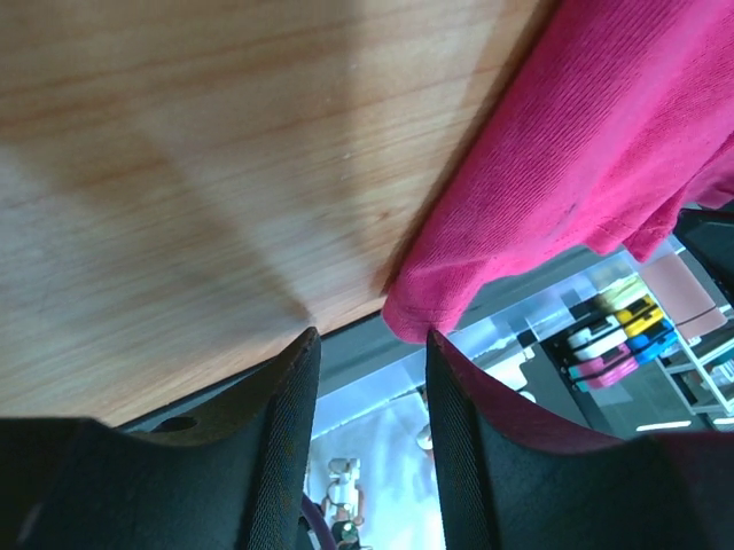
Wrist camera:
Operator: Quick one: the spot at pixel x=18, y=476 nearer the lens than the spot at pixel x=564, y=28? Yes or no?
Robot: yes
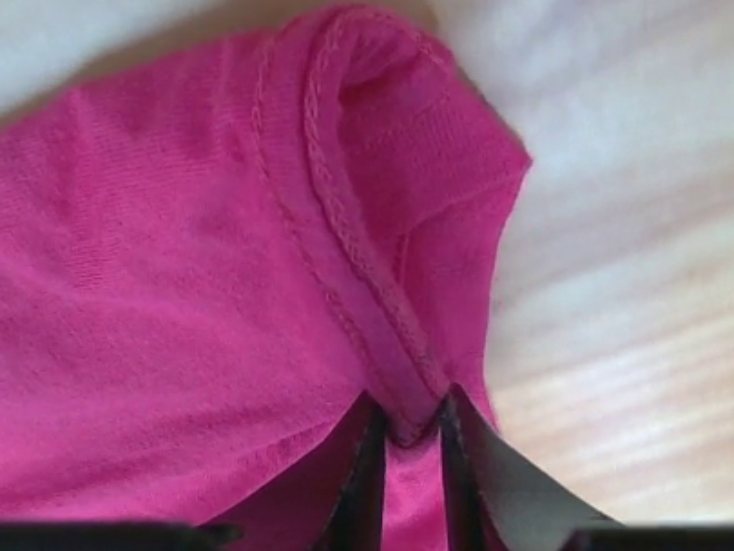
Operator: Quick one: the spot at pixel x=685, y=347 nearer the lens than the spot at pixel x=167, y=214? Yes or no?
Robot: no
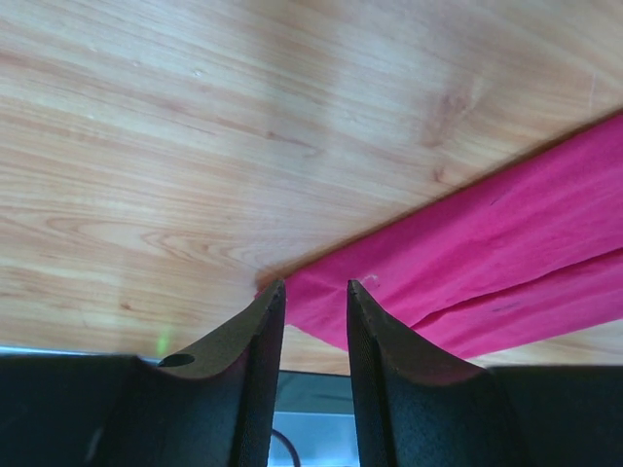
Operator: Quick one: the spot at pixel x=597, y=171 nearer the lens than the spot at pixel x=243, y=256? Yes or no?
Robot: yes
